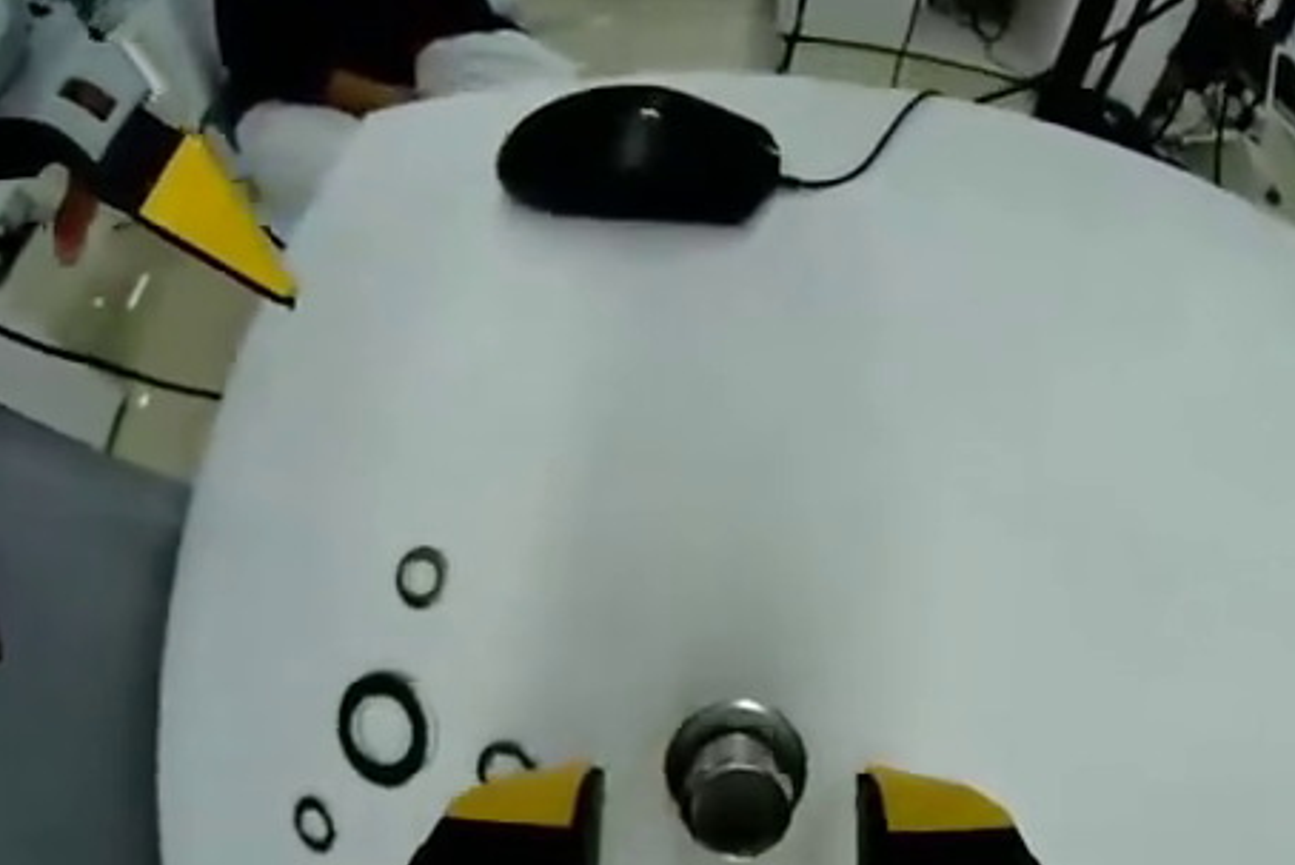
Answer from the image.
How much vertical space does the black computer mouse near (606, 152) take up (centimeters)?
I'd say 3.3 cm.

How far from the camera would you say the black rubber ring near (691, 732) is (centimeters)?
Roughly 14.3 cm.

